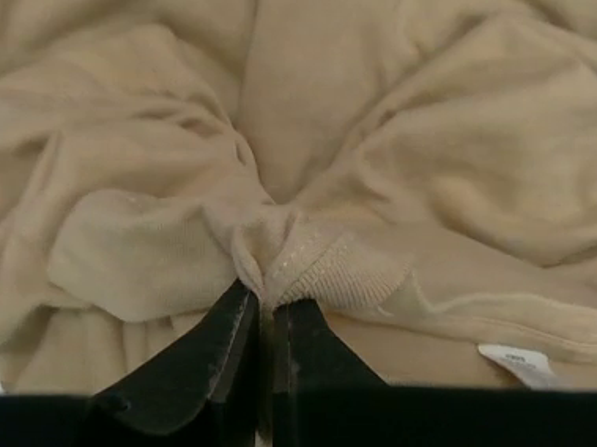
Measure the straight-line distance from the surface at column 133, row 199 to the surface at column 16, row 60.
I'd say 85 mm.

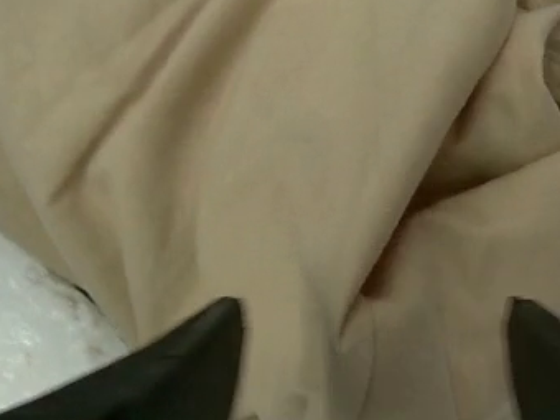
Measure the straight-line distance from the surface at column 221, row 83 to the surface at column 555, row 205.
I'd say 129 mm.

